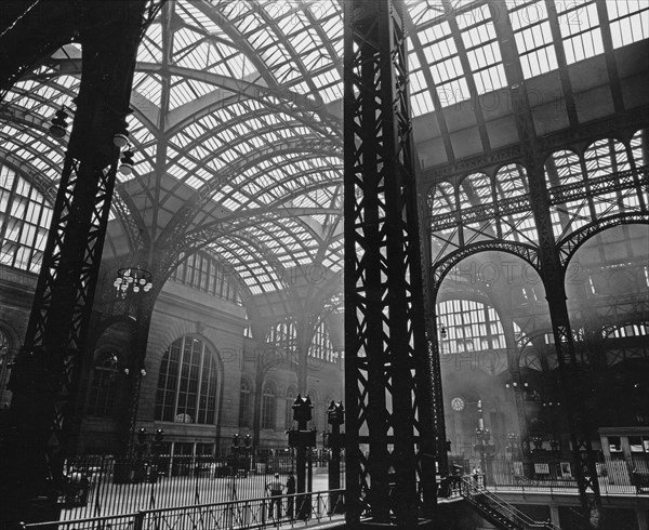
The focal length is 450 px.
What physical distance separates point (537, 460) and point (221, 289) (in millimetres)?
28890

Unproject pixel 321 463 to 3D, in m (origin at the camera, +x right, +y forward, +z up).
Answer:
(-0.21, 34.28, -15.06)

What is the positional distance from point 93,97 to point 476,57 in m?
17.2

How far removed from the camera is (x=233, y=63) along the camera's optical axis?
23.5 metres

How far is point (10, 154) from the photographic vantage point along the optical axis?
28.0 metres

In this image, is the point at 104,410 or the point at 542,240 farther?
the point at 104,410

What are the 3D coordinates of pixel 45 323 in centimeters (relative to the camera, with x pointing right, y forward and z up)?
(-494, 801, -105)

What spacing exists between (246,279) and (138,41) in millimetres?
36072

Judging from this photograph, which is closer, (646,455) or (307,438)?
(307,438)

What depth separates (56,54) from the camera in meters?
22.2

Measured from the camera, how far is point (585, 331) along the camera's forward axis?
35.5 meters

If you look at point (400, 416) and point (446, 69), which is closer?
point (400, 416)

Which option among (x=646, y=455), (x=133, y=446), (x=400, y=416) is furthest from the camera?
(x=133, y=446)

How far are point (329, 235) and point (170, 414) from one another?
18336 mm

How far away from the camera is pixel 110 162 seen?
9312 mm

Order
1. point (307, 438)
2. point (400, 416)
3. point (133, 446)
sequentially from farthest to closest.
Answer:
point (133, 446) > point (307, 438) > point (400, 416)

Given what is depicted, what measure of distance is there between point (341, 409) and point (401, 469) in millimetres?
8679

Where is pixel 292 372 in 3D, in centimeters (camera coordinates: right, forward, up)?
(-345, 4884, -1164)

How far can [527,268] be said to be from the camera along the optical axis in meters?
41.5

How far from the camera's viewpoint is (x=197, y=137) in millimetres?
27312

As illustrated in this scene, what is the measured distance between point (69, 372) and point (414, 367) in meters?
6.26

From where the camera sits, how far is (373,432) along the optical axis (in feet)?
16.4

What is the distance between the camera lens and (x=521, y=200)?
64.0 ft
